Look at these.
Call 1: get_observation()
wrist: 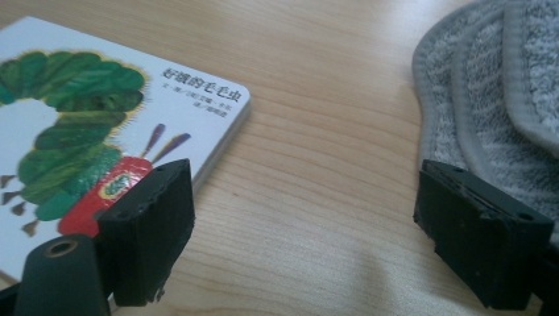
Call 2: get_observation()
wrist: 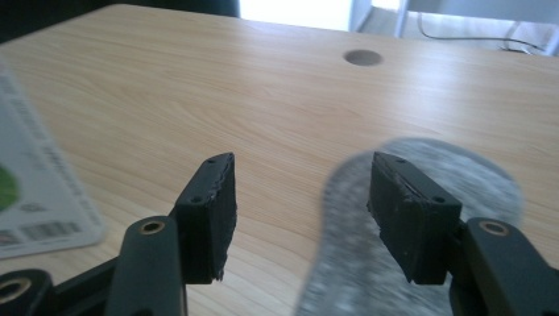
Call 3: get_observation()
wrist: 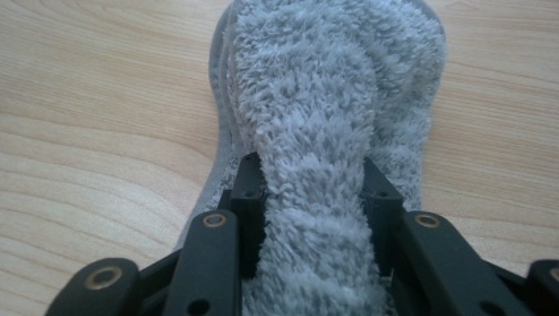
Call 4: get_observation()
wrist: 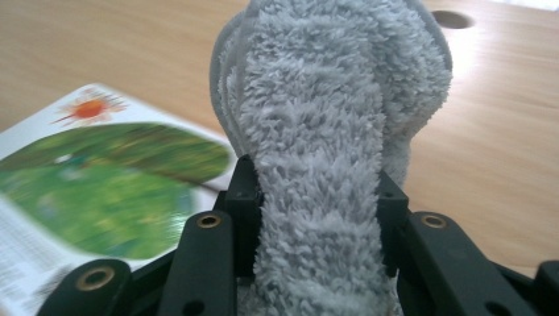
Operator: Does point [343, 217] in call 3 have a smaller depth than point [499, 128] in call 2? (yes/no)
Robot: yes
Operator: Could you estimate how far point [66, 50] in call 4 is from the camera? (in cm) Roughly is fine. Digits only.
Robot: 29
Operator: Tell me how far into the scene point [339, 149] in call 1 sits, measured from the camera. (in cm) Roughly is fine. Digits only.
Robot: 15
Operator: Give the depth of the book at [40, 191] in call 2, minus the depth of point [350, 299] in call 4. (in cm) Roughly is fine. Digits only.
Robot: 9
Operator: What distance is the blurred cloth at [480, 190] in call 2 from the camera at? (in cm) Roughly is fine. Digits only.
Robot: 21
